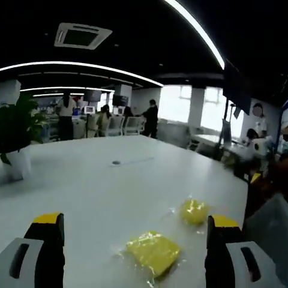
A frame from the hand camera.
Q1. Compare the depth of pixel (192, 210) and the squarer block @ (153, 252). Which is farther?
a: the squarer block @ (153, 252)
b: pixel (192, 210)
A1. b

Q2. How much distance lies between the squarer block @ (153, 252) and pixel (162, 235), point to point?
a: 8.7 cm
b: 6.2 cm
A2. a

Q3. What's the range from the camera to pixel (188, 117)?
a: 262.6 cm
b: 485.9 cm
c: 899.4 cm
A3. b

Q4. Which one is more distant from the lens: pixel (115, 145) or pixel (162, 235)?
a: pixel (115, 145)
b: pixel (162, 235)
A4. a

